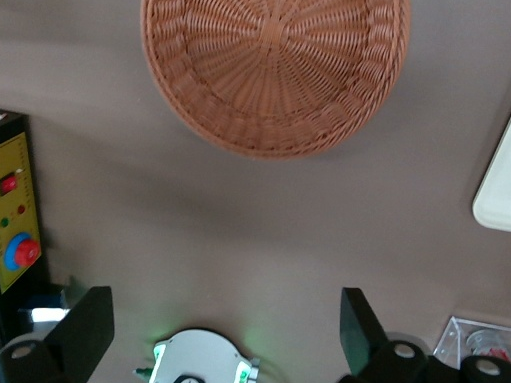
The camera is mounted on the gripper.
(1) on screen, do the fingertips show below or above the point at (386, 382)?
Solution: Above
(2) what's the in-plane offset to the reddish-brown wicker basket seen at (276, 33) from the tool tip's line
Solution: 1.4 inches right; 6.4 inches up
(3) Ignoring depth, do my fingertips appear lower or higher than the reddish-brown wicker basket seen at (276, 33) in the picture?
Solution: Lower
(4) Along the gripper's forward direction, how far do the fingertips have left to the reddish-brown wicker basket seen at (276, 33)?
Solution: Approximately 13.0 inches
